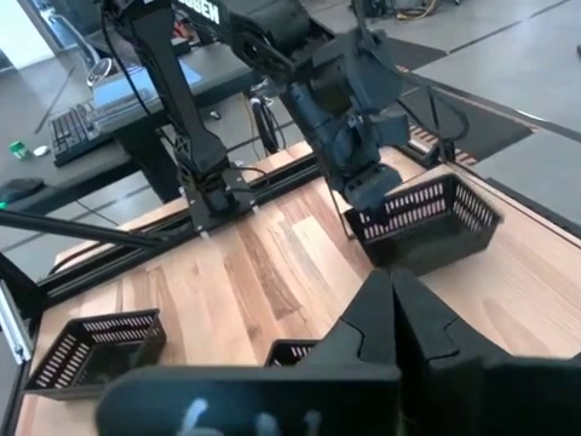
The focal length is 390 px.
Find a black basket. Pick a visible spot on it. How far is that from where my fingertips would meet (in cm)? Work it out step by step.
Where the fingertips would meet: at (383, 287), depth ≈ 10.9 cm
Black basket: at (107, 344), depth ≈ 58.7 cm
Ahead = object depth - fingertip depth = 58.7 - 10.9 = 47.8 cm
Right of the fingertips ≈ -37.0 cm
Down from the fingertips ≈ 16.9 cm
Total distance = √(ahead² + right² + down²) = √(47.8² + (-37.0)² + 16.9²) = 62.8 cm
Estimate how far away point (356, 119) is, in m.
0.425
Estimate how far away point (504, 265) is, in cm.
48.2
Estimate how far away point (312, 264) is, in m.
0.618
